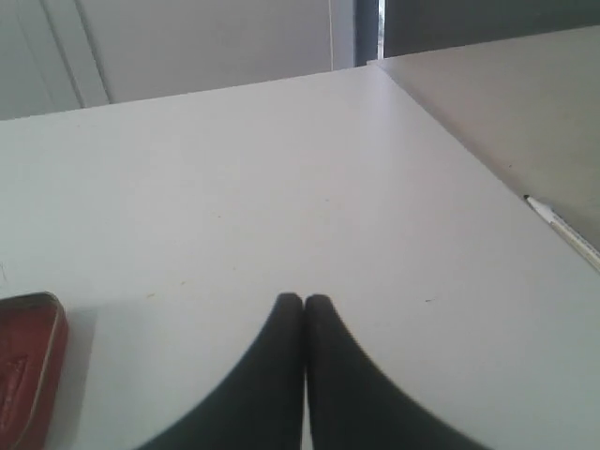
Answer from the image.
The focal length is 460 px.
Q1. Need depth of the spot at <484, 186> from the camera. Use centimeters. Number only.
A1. 41.0

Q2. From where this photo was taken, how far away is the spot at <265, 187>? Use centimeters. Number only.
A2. 43.0

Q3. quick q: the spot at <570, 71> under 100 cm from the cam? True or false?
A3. true

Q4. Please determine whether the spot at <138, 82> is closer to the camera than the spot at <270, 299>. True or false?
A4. false

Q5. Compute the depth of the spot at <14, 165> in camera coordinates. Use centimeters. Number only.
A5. 49.8

